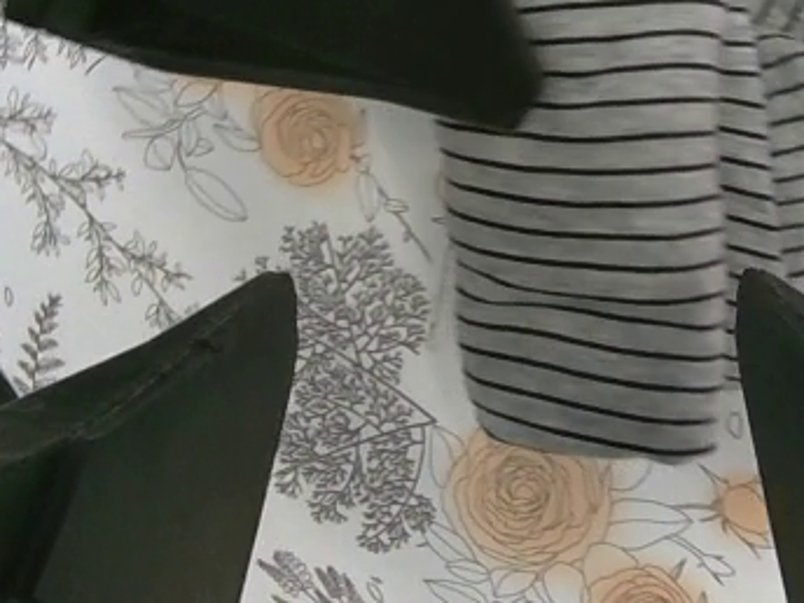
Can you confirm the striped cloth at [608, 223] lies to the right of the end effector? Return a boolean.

True

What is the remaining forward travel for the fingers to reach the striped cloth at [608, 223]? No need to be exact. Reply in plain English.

Only counting the approach direction, the striped cloth at [608, 223] is forward of the fingertip plane by 2 cm.

